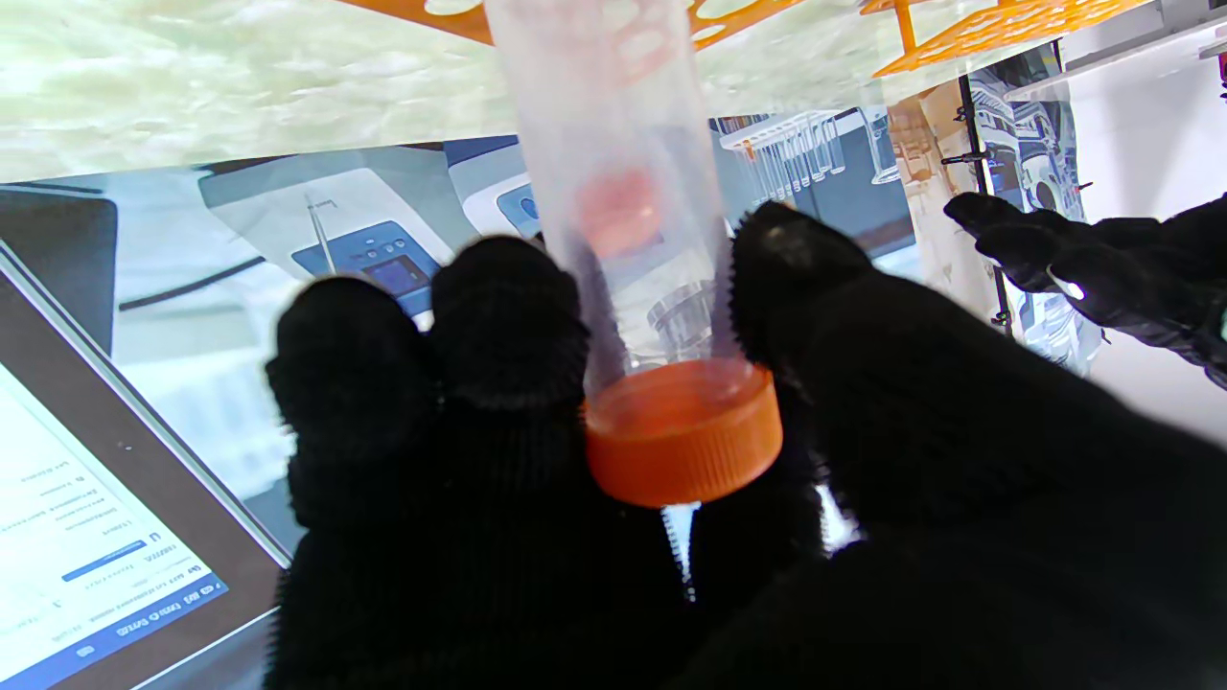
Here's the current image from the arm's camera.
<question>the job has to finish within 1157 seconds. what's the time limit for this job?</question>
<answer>1157 seconds</answer>
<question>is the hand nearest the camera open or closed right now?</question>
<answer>it's closed, with its fingers gripping something.</answer>
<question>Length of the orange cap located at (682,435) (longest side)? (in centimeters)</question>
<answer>3.6 cm</answer>
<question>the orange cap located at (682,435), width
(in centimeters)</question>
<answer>2.5 cm</answer>
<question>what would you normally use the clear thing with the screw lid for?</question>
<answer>it's normally used for holding and storing small samples or liquids.</answer>
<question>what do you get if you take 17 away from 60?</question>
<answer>43</answer>
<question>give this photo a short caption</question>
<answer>black fingers holding an orange-capped tube</answer>
